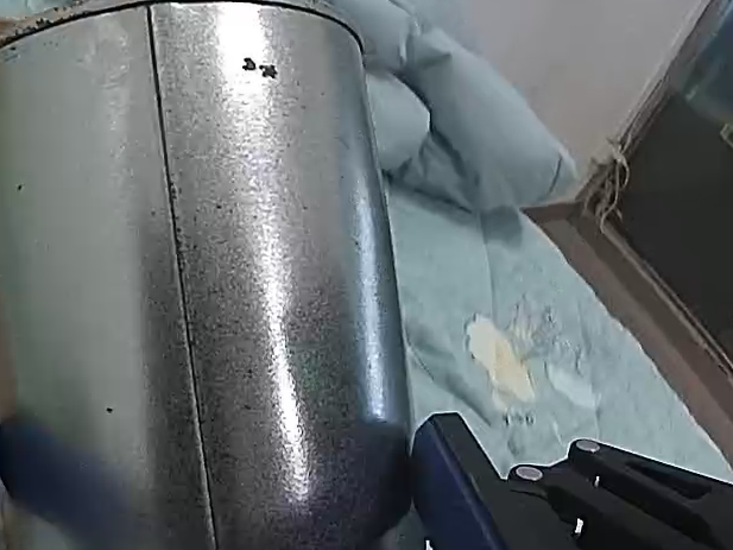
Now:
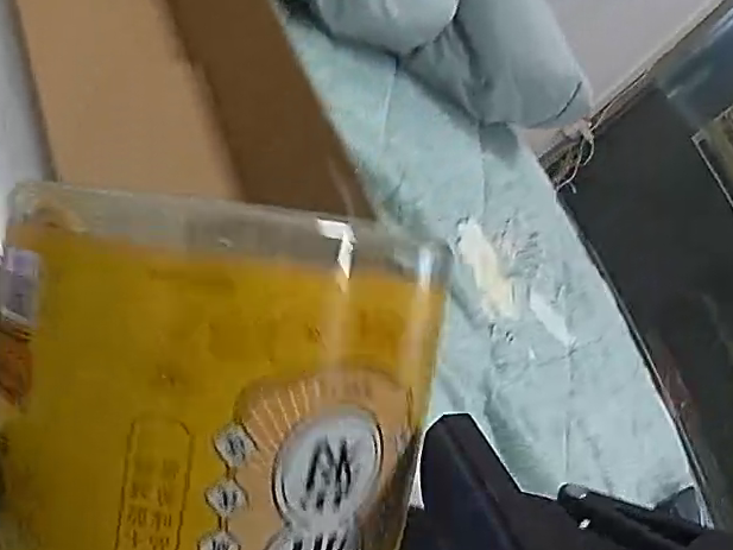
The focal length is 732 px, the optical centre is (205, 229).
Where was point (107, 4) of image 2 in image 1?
hidden
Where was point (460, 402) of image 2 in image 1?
hidden
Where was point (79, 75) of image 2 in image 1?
hidden
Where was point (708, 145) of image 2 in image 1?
out of view
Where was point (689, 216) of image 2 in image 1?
out of view
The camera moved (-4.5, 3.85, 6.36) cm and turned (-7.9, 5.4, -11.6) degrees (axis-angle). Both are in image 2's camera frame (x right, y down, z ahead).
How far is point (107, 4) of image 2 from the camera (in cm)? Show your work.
In image 1: hidden, so can't triangulate
Depth ≈ 42.7 cm
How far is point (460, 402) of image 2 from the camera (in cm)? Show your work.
In image 1: hidden, so can't triangulate
Depth ≈ 41.6 cm
